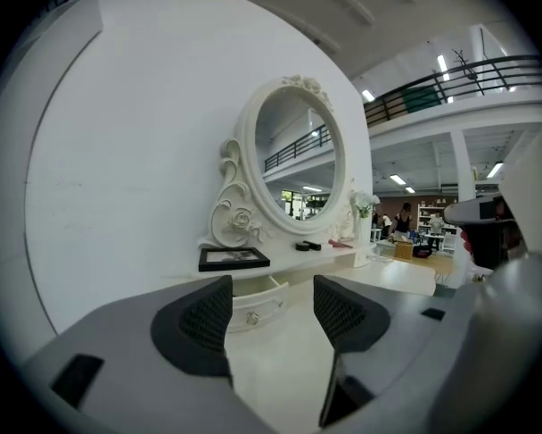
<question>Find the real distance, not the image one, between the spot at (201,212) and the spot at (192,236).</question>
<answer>Roughly 2.9 in</answer>
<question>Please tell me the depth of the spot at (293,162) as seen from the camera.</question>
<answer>Roughly 19.3 in</answer>
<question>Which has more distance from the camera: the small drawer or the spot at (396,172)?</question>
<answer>The spot at (396,172)</answer>
